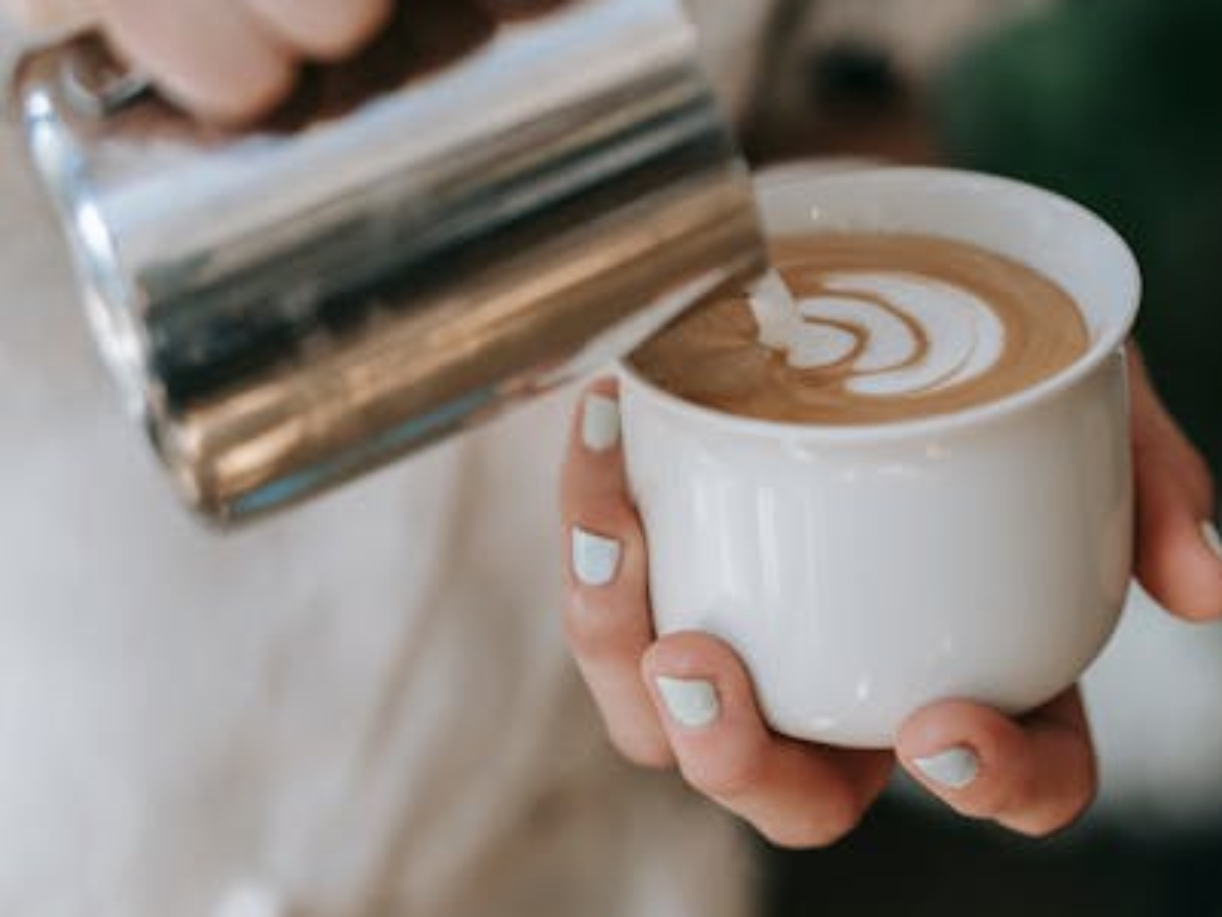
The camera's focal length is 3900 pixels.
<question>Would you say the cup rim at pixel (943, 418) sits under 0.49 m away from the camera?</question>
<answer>no</answer>
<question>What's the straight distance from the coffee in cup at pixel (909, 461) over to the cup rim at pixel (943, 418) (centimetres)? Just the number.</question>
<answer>1</answer>
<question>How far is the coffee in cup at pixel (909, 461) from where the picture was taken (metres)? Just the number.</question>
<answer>0.64</answer>
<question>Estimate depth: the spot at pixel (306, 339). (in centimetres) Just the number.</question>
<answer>61</answer>
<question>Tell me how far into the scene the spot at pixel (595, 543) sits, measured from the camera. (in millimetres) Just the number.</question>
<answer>697</answer>
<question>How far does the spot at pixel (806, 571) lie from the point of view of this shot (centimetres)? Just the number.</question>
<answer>66</answer>
